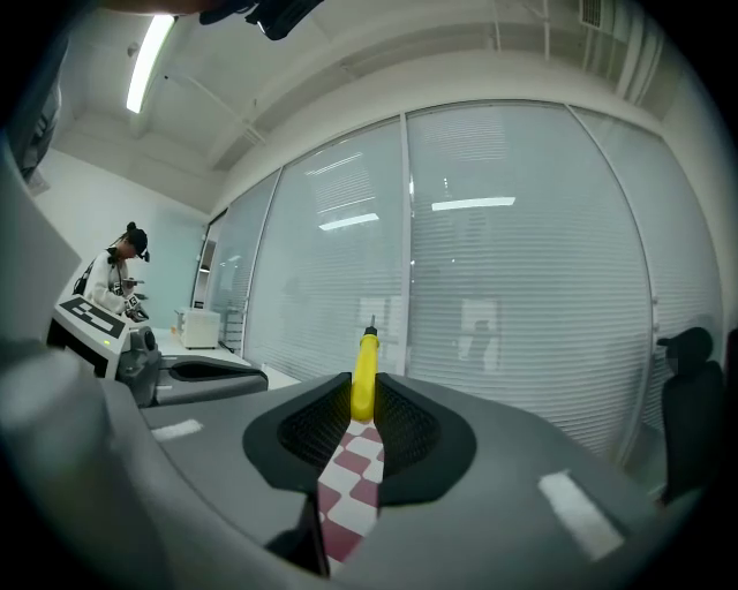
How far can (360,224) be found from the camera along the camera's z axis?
2.454ft

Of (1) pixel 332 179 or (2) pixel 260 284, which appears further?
(2) pixel 260 284

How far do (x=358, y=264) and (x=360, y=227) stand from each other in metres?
0.174

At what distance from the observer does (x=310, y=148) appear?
105.0 centimetres

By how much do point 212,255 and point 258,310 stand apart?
156.0cm

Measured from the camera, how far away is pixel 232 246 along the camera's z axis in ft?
4.322

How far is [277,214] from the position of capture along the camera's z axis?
105.8cm

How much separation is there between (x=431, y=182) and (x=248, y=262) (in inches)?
49.55

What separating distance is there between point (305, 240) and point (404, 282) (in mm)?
591

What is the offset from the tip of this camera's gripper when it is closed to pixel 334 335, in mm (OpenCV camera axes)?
(-135, 132, 602)

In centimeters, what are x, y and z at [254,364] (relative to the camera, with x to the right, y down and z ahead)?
(-70.6, 45.1, 91.5)

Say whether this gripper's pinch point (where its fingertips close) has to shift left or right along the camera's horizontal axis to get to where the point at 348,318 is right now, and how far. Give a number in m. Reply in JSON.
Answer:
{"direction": "left", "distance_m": 0.075}

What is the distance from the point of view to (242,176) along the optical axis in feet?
5.350

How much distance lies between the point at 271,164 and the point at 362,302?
1663 millimetres

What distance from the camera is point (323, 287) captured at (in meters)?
0.773

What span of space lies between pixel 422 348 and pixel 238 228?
5.795ft

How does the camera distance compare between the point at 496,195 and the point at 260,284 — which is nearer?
the point at 496,195

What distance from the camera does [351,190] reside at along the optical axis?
81.0cm

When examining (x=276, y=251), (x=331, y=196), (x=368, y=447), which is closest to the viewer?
(x=368, y=447)

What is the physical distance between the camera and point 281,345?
0.831 m

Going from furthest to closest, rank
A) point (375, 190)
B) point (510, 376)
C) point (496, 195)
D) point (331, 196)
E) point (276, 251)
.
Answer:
point (276, 251) > point (331, 196) > point (375, 190) > point (496, 195) > point (510, 376)

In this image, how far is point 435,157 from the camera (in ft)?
2.127

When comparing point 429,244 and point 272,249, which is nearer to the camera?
point 429,244

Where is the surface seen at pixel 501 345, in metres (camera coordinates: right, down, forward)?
(0.413, 0.168, 0.457)

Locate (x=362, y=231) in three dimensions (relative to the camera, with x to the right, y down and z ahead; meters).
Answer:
(-0.028, -0.265, 0.736)

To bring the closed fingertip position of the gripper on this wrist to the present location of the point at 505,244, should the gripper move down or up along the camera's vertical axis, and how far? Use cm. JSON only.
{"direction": "up", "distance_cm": 21.1}

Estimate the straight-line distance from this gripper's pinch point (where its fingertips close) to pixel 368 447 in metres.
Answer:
0.452
